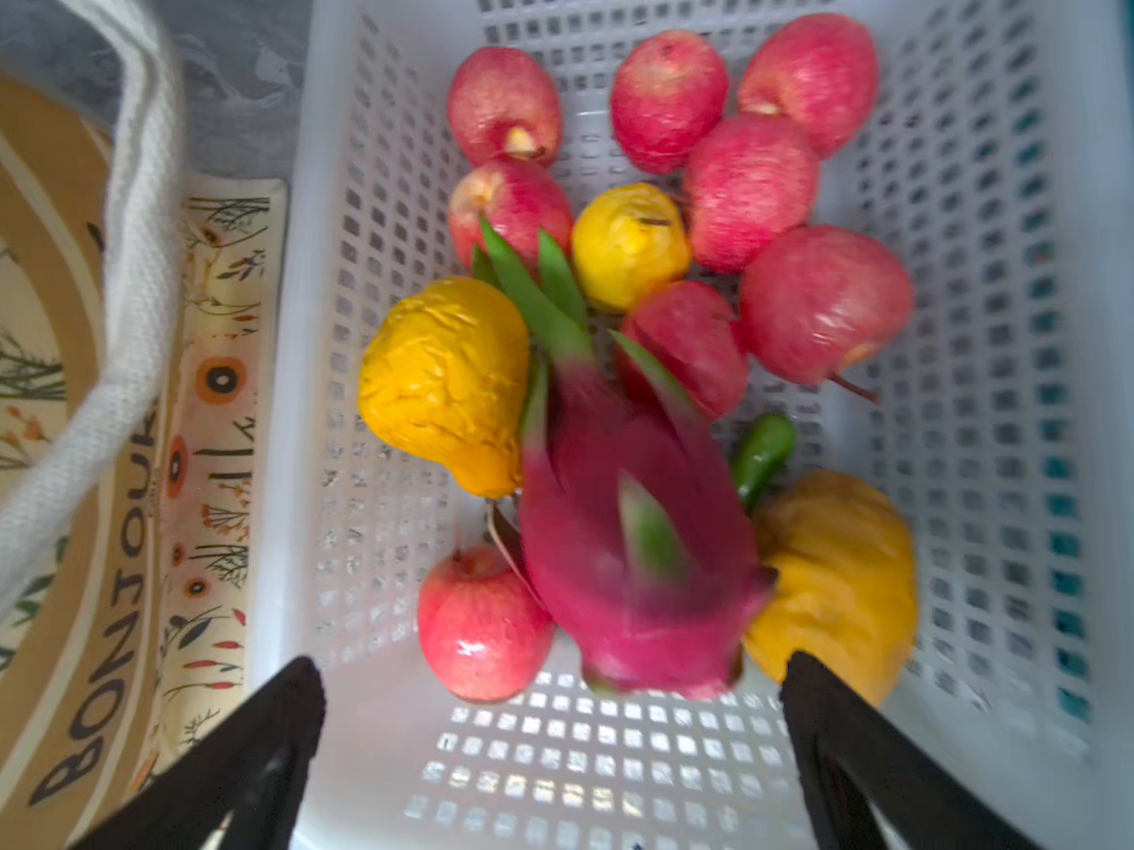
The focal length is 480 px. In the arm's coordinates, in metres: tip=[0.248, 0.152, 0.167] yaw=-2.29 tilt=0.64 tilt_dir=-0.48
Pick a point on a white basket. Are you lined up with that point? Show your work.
White basket: at (1002, 368)
Spot straight below the gripper: (583, 605)
Offset right in the image ≈ 0.141 m
Offset up in the image ≈ 0.073 m
Image right, in the arm's axes = (cos(yaw), sin(yaw)) = (cos(-2.29), sin(-2.29)) = (-0.659, -0.752)
Image up, in the arm's axes = (-sin(yaw), cos(yaw)) = (0.752, -0.659)
Move = offset right * image right + offset up * image up = 0.141 * (-0.659, -0.752) + 0.073 * (0.752, -0.659) = (-0.038, -0.154) m
Goal = tip + move = (0.248, 0.152) + (-0.038, -0.154) = (0.210, -0.002) m
Length of the move = sqrt((-0.038)^2 + (-0.154)^2) = 0.159 m
Lined up (within 0.02 m)? 0.159 >= 0.02, so no
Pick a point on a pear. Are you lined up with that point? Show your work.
Pear: at (444, 382)
Spot straight below the gripper: (583, 605)
Offset right in the image ≈ -0.042 m
Offset up in the image ≈ 0.068 m
Image right, in the arm's axes = (cos(yaw), sin(yaw)) = (cos(-2.29), sin(-2.29)) = (-0.659, -0.752)
Image up, in the arm's axes = (-sin(yaw), cos(yaw)) = (0.752, -0.659)
Move = offset right * image right + offset up * image up = -0.042 * (-0.659, -0.752) + 0.068 * (0.752, -0.659) = (0.079, -0.013) m
Goal = tip + move = (0.248, 0.152) + (0.079, -0.013) = (0.327, 0.139) m
Length of the move = sqrt(0.079^2 + (-0.013)^2) = 0.080 m
Lined up (within 0.02 m)? 0.080 >= 0.02, so no
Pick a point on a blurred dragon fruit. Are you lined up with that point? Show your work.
Blurred dragon fruit: at (633, 543)
Spot straight below the gripper: (583, 605)
Offset right in the image ≈ 0.016 m
Offset up in the image ≈ 0.021 m
Image right, in the arm's axes = (cos(yaw), sin(yaw)) = (cos(-2.29), sin(-2.29)) = (-0.659, -0.752)
Image up, in the arm's axes = (-sin(yaw), cos(yaw)) = (0.752, -0.659)
Move = offset right * image right + offset up * image up = 0.016 * (-0.659, -0.752) + 0.021 * (0.752, -0.659) = (0.005, -0.026) m
Goal = tip + move = (0.248, 0.152) + (0.005, -0.026) = (0.253, 0.126) m
Length of the move = sqrt(0.005^2 + (-0.026)^2) = 0.026 m
Lined up (within 0.02 m)? 0.026 >= 0.02, so no
